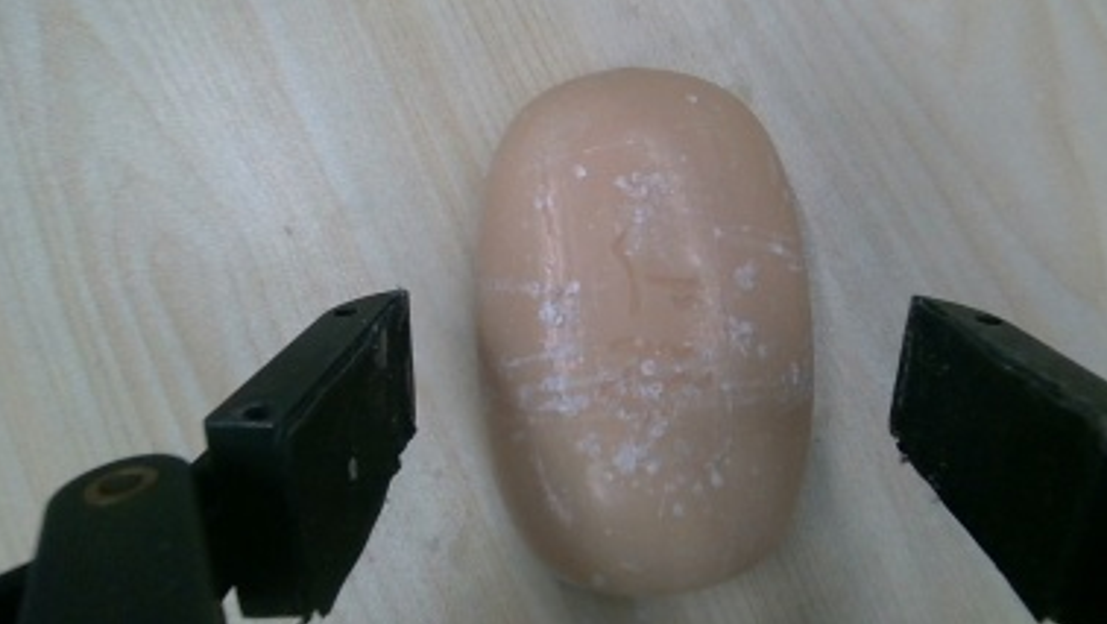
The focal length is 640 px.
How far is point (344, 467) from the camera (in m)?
0.074
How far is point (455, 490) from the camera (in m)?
0.126
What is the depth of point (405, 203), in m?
0.128
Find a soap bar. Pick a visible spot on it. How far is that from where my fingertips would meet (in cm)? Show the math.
Where the fingertips would meet: at (640, 327), depth ≈ 11.2 cm
Soap bar: at (645, 309), depth ≈ 10.1 cm
Forward = object depth − fingertip depth = 10.1 − 11.2 = -1.1 cm
Right of the fingertips ≈ 0.0 cm
Down from the fingertips ≈ -0.4 cm
Total distance = √(forward² + right² + down²) = √((-1.1)² + 0.0² + (-0.4)²) = 1.2 cm
